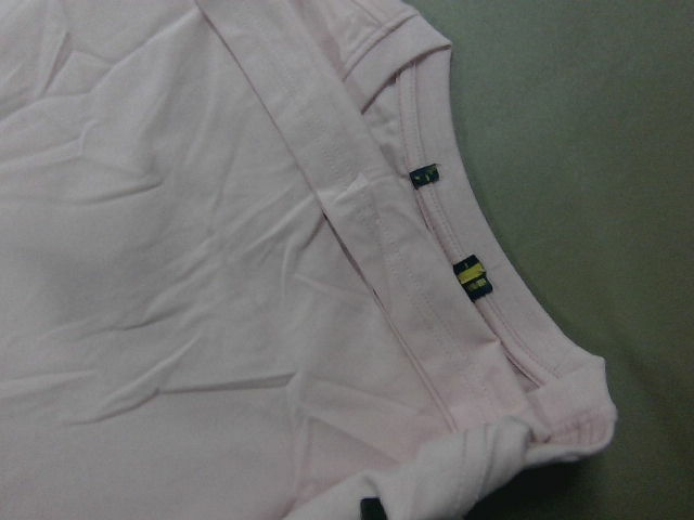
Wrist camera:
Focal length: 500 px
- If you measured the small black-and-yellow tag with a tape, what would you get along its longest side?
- 0.02 meters.
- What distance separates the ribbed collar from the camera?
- 0.23 meters.
